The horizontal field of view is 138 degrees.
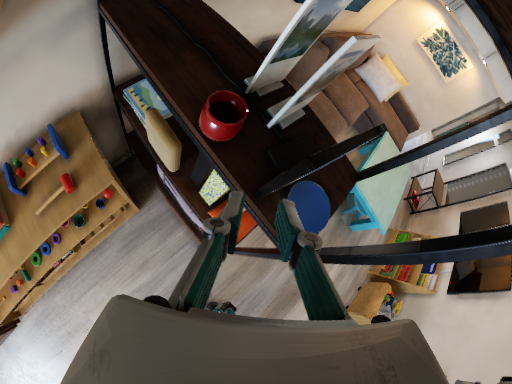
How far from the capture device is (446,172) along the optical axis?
2589 millimetres

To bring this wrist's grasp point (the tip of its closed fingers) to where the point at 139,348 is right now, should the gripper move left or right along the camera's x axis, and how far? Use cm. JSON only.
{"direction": "left", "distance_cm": 2.9}

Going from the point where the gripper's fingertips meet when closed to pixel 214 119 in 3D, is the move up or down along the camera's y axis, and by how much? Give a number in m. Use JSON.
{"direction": "up", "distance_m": 0.121}

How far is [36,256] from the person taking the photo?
2.094 ft

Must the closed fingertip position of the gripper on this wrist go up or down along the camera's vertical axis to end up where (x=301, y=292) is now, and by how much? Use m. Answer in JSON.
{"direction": "down", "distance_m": 0.036}

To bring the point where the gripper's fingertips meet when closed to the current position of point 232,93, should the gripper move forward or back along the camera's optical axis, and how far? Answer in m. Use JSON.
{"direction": "forward", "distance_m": 0.132}

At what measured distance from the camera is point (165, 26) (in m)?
0.356

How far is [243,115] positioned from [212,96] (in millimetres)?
56

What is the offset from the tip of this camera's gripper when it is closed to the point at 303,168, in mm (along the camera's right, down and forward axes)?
(48, -46, 58)

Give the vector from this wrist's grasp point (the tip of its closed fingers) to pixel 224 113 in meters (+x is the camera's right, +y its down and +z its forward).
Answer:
(-0.058, -0.157, 0.179)

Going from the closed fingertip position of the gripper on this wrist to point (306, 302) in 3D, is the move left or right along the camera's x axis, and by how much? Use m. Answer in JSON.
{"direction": "right", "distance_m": 0.023}

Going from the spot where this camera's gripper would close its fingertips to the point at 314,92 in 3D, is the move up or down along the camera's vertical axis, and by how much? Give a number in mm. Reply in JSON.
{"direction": "up", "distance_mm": 201}

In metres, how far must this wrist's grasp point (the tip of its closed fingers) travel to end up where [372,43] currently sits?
0.316

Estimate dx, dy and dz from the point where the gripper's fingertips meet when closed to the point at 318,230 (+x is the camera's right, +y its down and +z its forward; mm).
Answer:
(110, 50, 201)

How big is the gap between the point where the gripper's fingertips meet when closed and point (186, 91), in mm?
293

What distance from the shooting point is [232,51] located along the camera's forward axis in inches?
16.05

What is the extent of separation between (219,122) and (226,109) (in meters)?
0.078

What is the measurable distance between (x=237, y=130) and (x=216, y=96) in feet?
0.208

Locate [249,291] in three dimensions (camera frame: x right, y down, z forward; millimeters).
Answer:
(-49, 747, 1482)

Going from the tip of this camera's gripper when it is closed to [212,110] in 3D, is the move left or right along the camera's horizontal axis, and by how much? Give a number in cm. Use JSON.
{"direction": "left", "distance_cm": 7.8}
